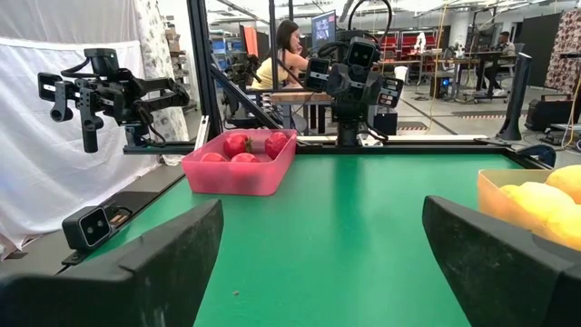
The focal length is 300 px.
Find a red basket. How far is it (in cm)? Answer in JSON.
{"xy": [242, 178], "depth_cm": 54.6}
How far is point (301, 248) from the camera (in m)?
0.390
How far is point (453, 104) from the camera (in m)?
4.994
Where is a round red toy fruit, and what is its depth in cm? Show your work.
Location: (277, 140)
Opposite edges: (266, 153), (284, 135)
Apparent size = sqrt((284 - 266)^2 + (153 - 135)^2) = 25 px
Actual size ≈ 6.2 cm
Depth = focal length * actual size / apparent size = 300 * 6.2 / 25 = 74.4 cm
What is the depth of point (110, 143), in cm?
291.5
